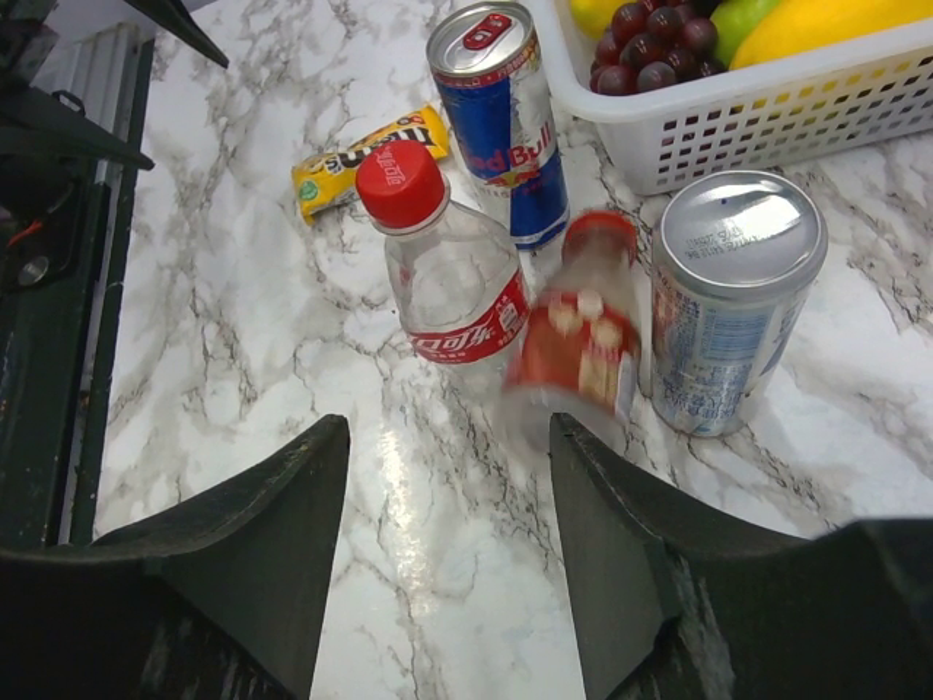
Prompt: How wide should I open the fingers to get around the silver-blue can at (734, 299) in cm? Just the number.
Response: 5.1

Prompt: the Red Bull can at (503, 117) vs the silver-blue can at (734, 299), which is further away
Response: Red Bull can

